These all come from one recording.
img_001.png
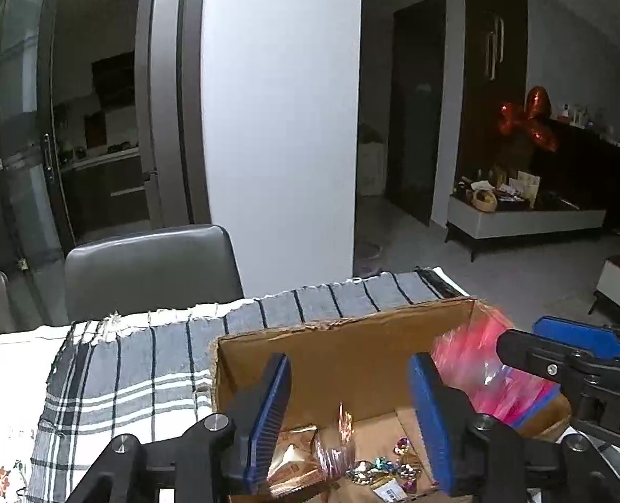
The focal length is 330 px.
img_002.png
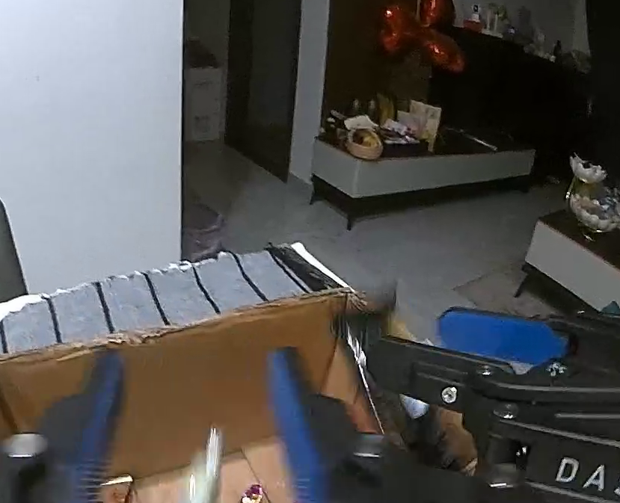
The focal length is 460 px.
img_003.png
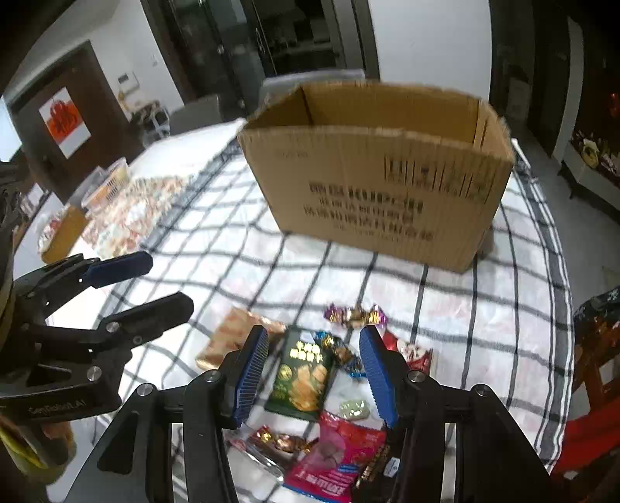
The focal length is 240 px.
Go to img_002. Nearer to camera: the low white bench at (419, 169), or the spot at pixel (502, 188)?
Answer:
The low white bench at (419, 169) sits closer.
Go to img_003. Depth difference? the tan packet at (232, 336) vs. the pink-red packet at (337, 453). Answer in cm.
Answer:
About 6 cm further away.
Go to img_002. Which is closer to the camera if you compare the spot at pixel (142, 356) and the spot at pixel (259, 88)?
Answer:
It looks like the spot at pixel (142, 356) is nearer.
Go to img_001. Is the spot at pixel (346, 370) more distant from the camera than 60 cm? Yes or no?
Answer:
No.
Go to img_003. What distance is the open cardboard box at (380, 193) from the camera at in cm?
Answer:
Somewhere near 18 cm.
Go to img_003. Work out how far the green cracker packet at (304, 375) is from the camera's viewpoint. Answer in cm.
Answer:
Somewhere near 20 cm.
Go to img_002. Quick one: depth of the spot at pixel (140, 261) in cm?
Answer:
That's 141 cm.
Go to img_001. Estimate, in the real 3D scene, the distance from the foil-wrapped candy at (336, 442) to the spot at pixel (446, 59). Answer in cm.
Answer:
271 cm or so.
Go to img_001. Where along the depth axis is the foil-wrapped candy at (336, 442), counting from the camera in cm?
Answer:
Close to 29 cm.
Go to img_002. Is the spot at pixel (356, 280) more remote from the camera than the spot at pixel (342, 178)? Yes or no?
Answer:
No.
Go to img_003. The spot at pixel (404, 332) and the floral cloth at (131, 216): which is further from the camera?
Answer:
It would be the floral cloth at (131, 216).
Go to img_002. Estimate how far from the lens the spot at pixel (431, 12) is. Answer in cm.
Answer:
Roughly 246 cm.
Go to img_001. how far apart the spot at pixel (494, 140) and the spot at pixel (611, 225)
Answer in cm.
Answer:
Estimated: 208 cm.
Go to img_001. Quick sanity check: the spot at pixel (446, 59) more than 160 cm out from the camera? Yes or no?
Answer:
Yes.
